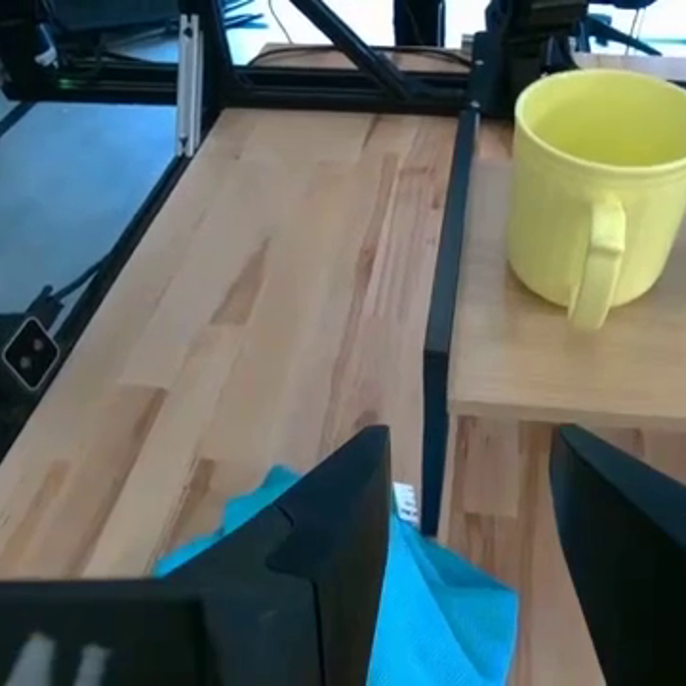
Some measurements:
Q1. Where would the handle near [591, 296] land, bottom or top, once the image is given a quarter-turn counterclockwise? Answer in JSON.
A1. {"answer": "top"}

Q2. If the yellow mug were pushed to the right in the image, would it end up nearer the photo's centre? Answer in JSON.
A2. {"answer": "no"}

